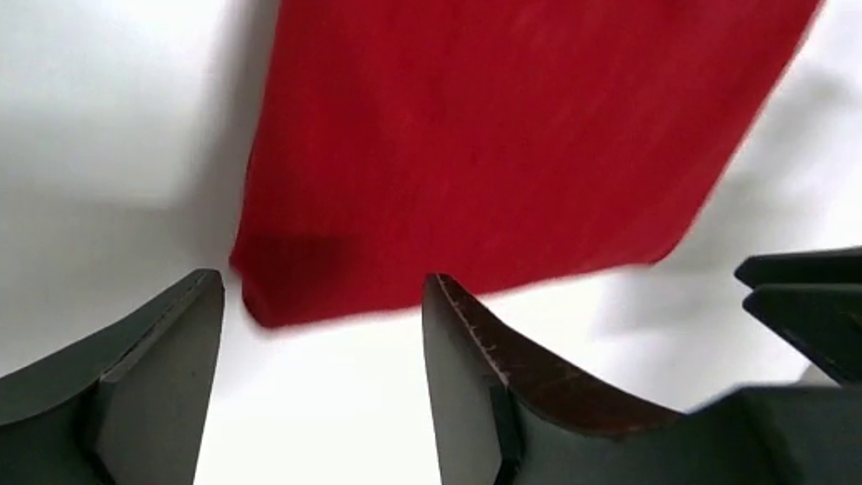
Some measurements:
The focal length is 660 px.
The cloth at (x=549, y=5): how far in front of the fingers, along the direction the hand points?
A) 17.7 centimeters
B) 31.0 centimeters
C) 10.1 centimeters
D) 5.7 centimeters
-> C
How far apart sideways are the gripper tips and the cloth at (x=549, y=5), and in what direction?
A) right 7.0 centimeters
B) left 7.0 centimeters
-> A
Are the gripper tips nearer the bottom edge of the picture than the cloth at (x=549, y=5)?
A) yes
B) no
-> A
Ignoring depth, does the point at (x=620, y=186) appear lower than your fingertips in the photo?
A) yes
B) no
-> B
